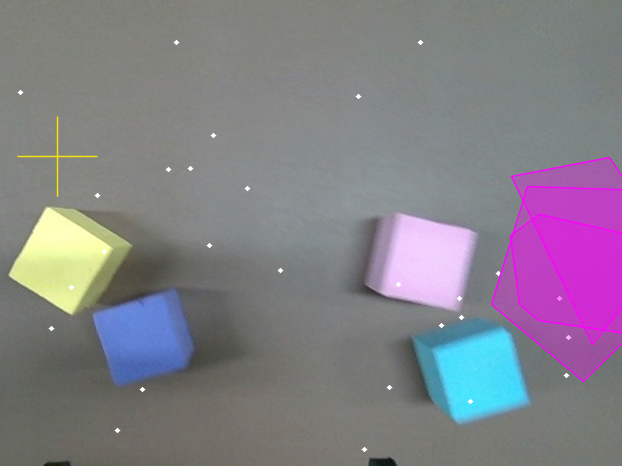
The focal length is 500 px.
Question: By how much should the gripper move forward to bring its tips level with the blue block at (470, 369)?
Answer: 0.219 metres.

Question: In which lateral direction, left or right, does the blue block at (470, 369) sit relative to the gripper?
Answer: Right.

